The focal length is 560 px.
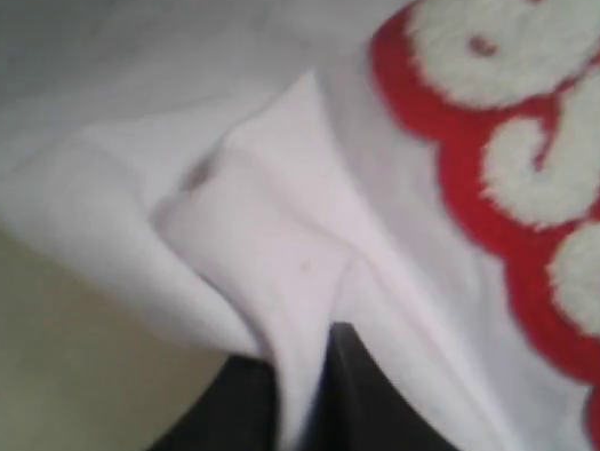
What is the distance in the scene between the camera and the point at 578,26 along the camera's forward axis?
0.130m

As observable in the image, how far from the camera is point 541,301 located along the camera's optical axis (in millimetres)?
136

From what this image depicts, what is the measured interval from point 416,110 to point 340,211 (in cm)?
3.1

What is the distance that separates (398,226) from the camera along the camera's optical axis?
0.138 m

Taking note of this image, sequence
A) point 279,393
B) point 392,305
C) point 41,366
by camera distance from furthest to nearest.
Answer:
point 41,366 → point 392,305 → point 279,393

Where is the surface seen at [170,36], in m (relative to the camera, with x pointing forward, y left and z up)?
(0.150, 0.034, 0.050)

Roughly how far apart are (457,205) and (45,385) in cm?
16.4

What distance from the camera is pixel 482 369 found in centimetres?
13.6

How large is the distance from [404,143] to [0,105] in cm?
11.3

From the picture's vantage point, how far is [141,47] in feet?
0.496

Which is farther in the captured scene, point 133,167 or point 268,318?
point 133,167

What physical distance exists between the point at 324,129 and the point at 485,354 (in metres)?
0.067

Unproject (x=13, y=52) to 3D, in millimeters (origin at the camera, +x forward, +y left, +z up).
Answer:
(158, 81, 49)

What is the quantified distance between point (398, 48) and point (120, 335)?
135 mm

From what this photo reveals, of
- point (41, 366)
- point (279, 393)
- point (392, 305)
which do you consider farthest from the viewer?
point (41, 366)

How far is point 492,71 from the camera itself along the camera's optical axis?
13.2cm

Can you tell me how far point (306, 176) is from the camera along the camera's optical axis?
0.138m

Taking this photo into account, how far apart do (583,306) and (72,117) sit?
140 mm

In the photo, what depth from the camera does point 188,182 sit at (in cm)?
15.1

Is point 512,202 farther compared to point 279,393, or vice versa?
point 512,202

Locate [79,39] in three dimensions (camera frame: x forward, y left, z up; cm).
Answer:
(15.5, 6.1, 5.1)

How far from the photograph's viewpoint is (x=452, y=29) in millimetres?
133

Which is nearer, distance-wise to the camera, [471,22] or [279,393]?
[279,393]
